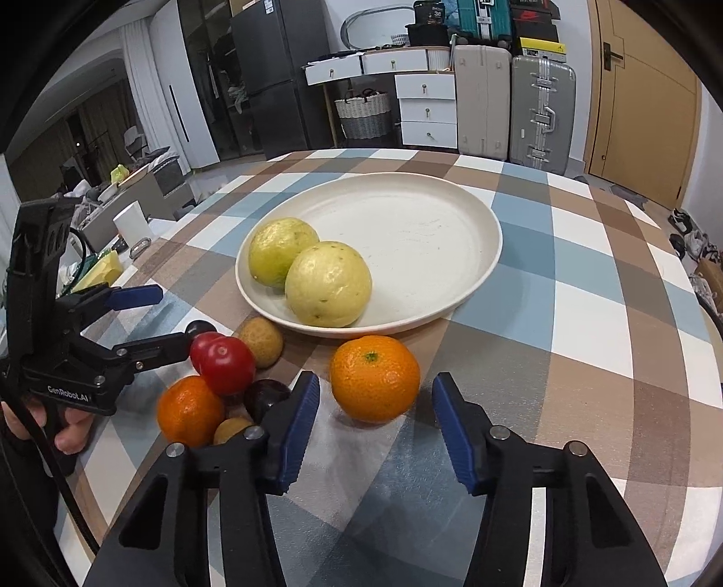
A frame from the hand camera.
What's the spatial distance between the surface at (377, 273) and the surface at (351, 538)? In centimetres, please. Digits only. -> 16.0
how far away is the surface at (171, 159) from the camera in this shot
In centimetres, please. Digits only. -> 113.5
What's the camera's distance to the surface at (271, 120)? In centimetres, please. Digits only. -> 156.0
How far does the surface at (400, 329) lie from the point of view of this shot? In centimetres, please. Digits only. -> 13.4
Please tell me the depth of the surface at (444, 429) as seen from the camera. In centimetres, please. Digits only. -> 9.4
